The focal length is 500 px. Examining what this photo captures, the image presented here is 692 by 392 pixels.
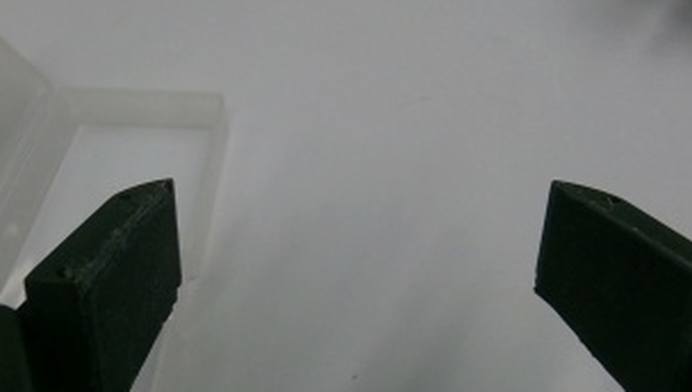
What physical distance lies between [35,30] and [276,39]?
0.13 meters

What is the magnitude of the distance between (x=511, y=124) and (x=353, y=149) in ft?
0.24

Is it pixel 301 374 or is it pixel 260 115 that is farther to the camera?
pixel 260 115

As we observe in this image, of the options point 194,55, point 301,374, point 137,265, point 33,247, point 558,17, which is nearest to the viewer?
point 137,265

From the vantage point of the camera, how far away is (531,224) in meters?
0.20

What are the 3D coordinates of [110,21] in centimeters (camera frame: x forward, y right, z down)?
(26.2, -13.1, -9.7)

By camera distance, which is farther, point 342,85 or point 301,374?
point 342,85

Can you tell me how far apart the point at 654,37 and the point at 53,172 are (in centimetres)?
30.2

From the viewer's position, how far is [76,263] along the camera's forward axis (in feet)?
0.22

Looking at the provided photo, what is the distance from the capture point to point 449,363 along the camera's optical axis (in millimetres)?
165

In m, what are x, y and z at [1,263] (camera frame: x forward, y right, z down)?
(0.178, -0.129, 0.025)

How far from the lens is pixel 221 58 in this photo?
247mm

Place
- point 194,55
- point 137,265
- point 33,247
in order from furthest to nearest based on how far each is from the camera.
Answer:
point 194,55 → point 33,247 → point 137,265

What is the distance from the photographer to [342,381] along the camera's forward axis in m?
0.16

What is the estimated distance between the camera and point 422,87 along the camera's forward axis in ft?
0.78

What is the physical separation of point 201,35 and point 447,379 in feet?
0.67

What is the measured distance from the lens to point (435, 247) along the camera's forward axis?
189 mm

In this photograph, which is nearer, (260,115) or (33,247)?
(33,247)

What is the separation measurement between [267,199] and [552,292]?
124mm

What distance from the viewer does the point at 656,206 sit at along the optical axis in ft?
0.67

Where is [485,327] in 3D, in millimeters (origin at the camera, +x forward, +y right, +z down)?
(172, 47, 44)

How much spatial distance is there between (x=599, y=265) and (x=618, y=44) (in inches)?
8.66

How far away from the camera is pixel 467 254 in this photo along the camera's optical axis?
0.19m
